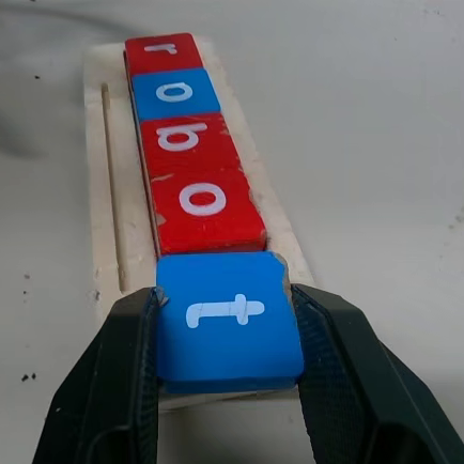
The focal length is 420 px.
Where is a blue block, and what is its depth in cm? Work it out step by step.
Pixel: (227, 326)
Edges: (226, 253), (231, 391)
Size in the image = √((231 - 226)² + (391 - 253)²) = 138 px
True size ≈ 3.2 cm
Distance = focal length · true size / size in the image = 420 · 3.2 / 138 = 9.7 cm
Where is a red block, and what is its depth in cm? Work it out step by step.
Pixel: (170, 52)
Edges: (126, 58), (197, 48)
Size in the image = √((197 - 126)² + (58 - 48)²) = 72 px
True size ≈ 3.1 cm
Distance = focal length · true size / size in the image = 420 · 3.1 / 72 = 18.1 cm
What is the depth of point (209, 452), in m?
0.094
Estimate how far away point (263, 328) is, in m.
0.088
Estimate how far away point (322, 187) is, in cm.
14.0
